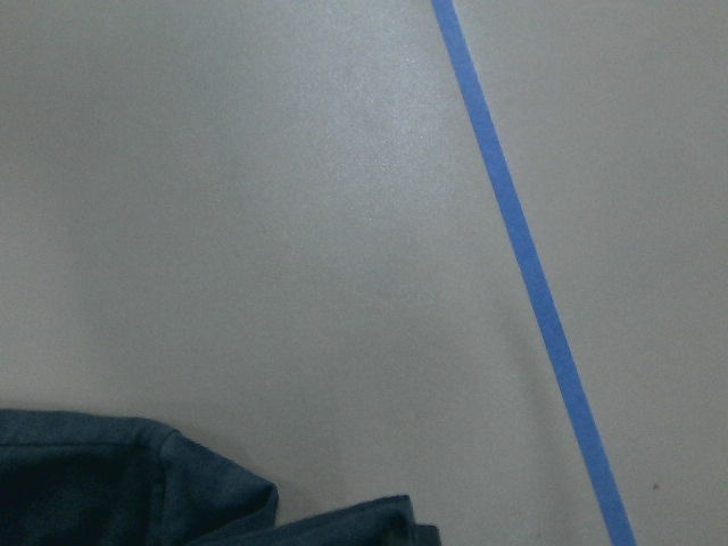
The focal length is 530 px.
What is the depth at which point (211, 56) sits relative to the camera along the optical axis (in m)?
0.26

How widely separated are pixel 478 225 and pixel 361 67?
0.10m

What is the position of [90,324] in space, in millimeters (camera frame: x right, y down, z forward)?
(-125, 24, 239)

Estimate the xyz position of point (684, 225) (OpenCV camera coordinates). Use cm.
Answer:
(14.8, -2.1, 24.4)

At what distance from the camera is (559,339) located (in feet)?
0.77

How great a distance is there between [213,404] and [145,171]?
115 millimetres

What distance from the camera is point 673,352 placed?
9.21 inches

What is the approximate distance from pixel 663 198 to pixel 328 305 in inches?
6.48

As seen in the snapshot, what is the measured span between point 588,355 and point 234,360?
6.21 inches

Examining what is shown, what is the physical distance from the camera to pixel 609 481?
8.84 inches

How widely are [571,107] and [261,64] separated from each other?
0.503ft

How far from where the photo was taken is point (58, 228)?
0.25m

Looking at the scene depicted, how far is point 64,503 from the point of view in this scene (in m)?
0.22

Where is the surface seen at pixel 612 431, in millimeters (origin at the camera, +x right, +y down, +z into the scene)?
(107, 70, 228)

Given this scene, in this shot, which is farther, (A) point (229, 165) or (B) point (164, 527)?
(A) point (229, 165)

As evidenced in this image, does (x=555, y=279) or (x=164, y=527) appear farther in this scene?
(x=555, y=279)

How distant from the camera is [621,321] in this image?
236 millimetres

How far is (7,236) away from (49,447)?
10.1 centimetres

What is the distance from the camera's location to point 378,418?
230 mm

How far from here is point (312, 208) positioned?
24.7cm
